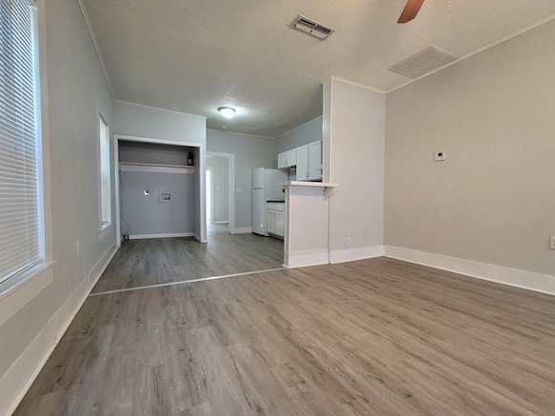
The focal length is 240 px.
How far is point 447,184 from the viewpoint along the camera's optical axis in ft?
9.84

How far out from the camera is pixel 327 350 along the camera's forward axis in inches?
56.4

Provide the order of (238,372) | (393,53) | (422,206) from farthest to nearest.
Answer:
(422,206)
(393,53)
(238,372)

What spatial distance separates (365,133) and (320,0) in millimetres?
2013

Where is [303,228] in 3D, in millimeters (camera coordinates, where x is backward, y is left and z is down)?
(-3261, -355, 284)

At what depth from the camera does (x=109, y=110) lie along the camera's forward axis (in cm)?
364

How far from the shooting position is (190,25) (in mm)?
2295

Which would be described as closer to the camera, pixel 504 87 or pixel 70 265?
pixel 70 265

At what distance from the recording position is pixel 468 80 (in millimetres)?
2762

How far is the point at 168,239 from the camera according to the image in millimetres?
5386

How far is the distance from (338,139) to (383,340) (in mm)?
2608

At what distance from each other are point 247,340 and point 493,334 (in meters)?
1.63

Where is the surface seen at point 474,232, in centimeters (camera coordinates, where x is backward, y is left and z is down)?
(-275, -231, 29)

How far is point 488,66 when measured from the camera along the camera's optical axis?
2588 mm

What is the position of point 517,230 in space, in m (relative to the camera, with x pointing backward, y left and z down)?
(-2.42, -2.49, 0.24)

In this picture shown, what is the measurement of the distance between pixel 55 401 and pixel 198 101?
4.03 m

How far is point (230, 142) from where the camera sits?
6.10m

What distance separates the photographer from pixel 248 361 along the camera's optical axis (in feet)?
4.39

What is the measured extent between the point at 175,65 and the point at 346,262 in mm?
3459

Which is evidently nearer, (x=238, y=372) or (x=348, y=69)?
(x=238, y=372)

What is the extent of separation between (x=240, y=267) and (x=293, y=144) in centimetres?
374

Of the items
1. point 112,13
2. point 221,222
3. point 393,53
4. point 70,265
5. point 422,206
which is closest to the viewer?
point 70,265

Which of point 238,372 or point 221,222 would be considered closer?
point 238,372
